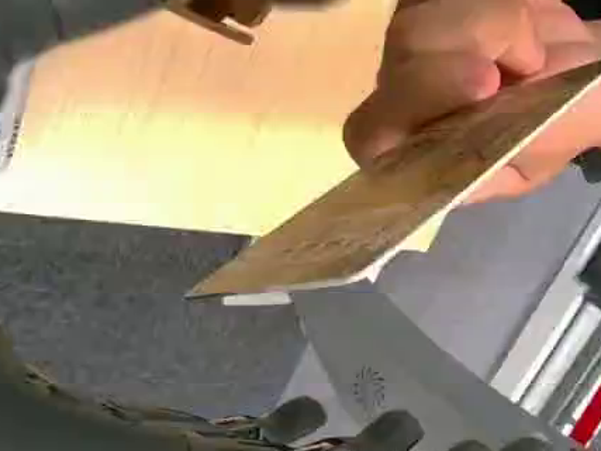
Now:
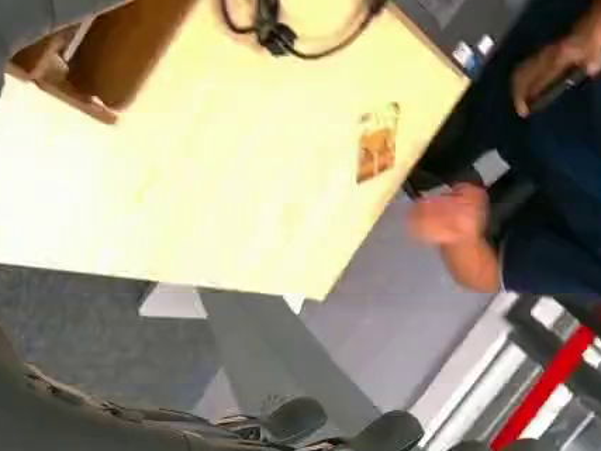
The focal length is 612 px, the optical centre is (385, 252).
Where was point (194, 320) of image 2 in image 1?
[279, 305]
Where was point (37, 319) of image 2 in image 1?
[124, 315]
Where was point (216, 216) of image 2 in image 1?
[321, 162]
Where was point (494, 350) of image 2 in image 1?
[571, 312]
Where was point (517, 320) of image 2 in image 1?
[592, 279]
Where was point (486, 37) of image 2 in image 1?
out of view
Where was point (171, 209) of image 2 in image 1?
[278, 155]
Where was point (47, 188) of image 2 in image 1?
[161, 136]
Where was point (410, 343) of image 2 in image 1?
[483, 312]
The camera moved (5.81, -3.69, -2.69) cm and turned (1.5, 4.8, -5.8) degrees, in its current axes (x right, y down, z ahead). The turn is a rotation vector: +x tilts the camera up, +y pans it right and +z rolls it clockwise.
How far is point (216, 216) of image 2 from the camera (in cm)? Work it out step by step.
In image 1: (321, 162)
Lens distortion: small
With the camera's turn undone = (321, 162) rotated by (-1.5, -4.8, 5.8) degrees = (278, 169)
Shift in x = 278 - 216 = 62 px
Pixels from centre = 278 - 385 = -107 px
Depth = (focal length × move right - pixels from centre × move ahead) / shift = (612 × 5.81 - (-107) × (-2.69)) / 62 = (3555.72 - 287.83) / 62 = 3267.89 / 62 = 52.7 cm
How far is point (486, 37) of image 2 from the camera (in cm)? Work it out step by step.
In image 1: out of view, so can't triangulate
Depth by eye ≈ 58.4 cm
